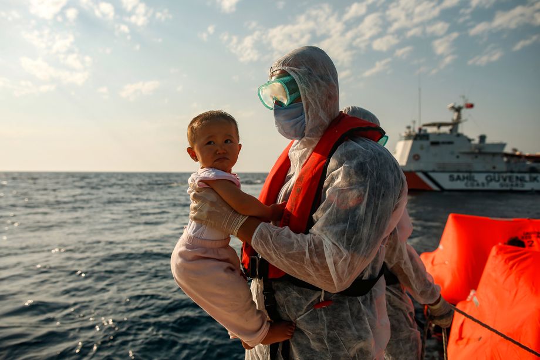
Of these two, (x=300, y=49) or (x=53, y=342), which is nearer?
(x=300, y=49)

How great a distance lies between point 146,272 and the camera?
353 inches

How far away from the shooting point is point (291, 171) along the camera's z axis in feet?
7.17

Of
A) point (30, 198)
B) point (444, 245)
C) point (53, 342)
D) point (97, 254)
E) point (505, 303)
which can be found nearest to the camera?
point (505, 303)

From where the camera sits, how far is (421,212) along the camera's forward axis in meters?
20.4

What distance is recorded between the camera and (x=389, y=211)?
5.19ft

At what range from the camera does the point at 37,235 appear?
13656mm

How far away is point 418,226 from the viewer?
15922 mm

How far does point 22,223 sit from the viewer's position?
16.6 m

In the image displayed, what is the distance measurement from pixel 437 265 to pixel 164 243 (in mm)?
9570

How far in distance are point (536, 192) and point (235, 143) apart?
135 ft

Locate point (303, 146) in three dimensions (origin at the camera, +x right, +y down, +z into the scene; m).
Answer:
(0.21, -0.21, 1.98)

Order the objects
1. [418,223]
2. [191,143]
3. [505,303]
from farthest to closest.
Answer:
[418,223], [505,303], [191,143]

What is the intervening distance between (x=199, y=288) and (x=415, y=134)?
3433 cm

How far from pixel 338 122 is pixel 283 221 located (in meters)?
0.64

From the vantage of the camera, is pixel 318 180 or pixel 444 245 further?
pixel 444 245

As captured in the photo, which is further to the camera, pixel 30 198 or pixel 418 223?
pixel 30 198

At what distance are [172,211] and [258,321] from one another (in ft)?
71.3

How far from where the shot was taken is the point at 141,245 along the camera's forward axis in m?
12.1

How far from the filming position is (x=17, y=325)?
5.88 metres

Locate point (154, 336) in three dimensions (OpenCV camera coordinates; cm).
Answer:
(-210, 283, 579)

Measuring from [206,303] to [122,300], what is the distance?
21.4 ft

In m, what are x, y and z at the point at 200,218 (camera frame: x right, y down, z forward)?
(-0.38, 0.21, 1.73)
